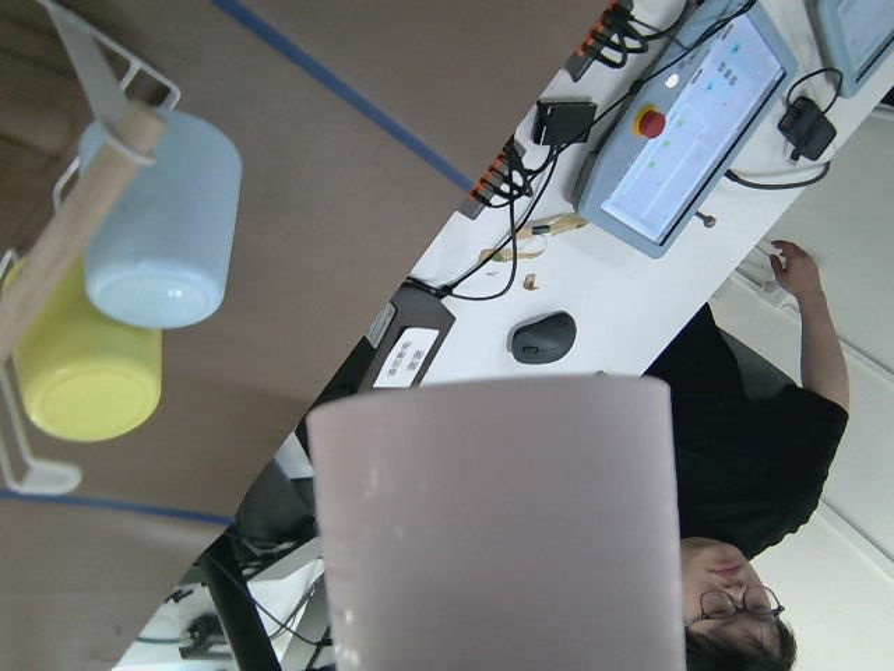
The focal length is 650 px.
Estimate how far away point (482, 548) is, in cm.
8.0
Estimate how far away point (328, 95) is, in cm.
43.9
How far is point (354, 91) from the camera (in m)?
0.447
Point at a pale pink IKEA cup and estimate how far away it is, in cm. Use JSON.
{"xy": [496, 537], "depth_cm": 8.0}
